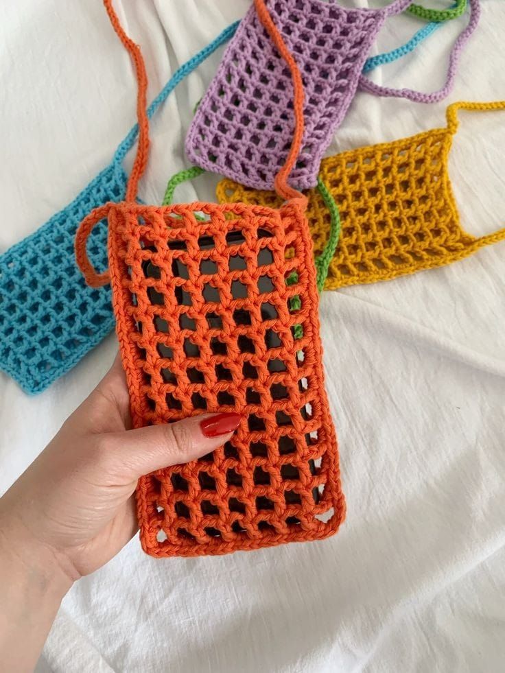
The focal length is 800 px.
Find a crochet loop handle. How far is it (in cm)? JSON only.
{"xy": [81, 247], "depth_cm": 42.9}
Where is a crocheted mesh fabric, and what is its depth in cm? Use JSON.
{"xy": [227, 362], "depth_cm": 39.4}
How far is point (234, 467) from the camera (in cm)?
40.2
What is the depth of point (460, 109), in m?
0.501
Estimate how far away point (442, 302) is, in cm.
47.6
